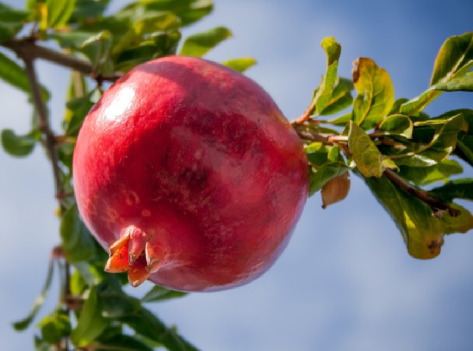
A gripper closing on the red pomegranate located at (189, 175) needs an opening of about 3in.
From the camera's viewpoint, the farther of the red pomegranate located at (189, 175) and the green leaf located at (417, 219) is the green leaf.
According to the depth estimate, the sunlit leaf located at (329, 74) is 13in from the camera.
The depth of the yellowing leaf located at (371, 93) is 13in.
